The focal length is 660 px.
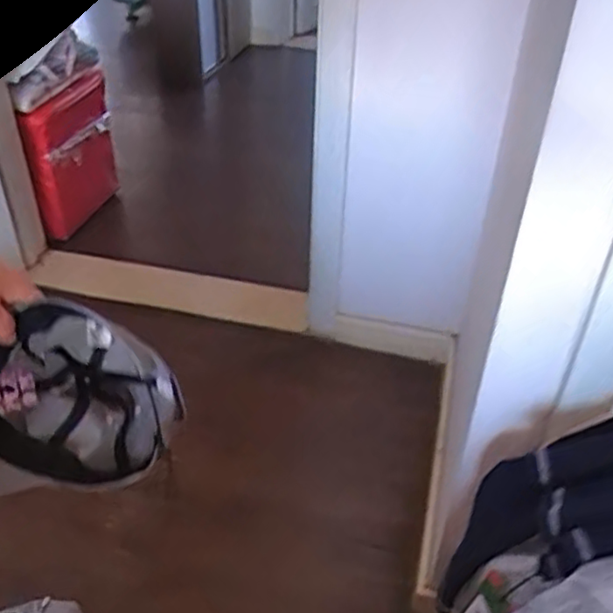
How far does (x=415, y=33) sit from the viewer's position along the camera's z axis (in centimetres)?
103.7

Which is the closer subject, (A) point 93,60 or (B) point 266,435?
(B) point 266,435

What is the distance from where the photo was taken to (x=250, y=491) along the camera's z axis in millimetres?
1154

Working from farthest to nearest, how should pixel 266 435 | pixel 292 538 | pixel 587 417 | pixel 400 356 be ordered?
pixel 400 356, pixel 266 435, pixel 292 538, pixel 587 417

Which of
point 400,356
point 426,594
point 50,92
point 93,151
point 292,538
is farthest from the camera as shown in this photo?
point 93,151

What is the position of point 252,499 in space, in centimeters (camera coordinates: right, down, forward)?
(-9.3, 33.4, 113.9)

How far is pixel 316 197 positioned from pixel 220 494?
59.5cm

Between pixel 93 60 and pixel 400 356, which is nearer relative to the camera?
pixel 400 356

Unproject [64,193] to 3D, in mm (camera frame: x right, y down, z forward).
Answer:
(-619, -288, 1694)

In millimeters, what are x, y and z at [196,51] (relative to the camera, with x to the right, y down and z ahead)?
(-445, -1032, 2665)

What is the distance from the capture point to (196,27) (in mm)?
2644

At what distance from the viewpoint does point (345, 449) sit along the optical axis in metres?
1.254

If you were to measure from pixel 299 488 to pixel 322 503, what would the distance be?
1.96 inches

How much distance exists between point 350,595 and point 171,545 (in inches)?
11.47

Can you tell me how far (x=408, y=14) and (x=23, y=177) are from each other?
1.006 m

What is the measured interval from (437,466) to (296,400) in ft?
1.077

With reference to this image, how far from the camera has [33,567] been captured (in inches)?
40.20

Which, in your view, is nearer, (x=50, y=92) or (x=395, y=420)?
(x=395, y=420)

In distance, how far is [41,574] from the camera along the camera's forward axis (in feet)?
3.332

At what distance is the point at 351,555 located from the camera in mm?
1063

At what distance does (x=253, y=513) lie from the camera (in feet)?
3.669

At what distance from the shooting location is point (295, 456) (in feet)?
4.069

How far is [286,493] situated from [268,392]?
27.8cm
